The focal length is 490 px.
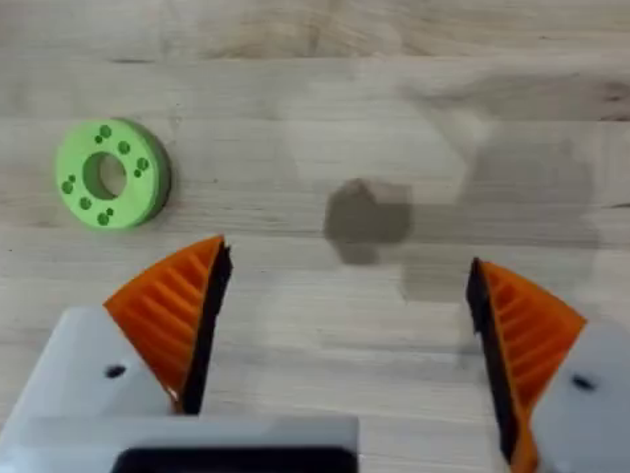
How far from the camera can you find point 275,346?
0.416 m

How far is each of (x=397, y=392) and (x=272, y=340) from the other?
0.113m

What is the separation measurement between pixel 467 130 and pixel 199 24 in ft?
0.718

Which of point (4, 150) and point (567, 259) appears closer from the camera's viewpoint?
point (567, 259)

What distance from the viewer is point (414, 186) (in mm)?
366

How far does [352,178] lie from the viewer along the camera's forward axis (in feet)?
1.228

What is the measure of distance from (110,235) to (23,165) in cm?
9.5

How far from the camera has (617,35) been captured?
0.317m

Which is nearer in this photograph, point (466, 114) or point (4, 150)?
point (466, 114)

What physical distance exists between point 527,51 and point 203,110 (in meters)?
0.246

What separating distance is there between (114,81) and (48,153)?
8.7cm

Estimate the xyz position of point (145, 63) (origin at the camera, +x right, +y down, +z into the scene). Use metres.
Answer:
(-0.133, -0.137, 0.391)

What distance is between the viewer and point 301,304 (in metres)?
0.404

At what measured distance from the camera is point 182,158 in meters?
0.400

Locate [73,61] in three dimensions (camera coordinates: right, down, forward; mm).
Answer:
(-193, -141, 403)

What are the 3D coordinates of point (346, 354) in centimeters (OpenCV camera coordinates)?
(2.7, 9.8, 40.4)

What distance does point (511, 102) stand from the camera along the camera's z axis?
34.0 cm

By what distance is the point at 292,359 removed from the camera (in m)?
0.415

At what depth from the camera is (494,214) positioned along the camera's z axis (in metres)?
0.357

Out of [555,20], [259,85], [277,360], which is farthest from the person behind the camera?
[277,360]

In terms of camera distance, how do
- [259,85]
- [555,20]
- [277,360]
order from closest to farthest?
[555,20] < [259,85] < [277,360]

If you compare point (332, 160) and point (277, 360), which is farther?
point (277, 360)

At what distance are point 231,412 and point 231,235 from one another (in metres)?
0.160
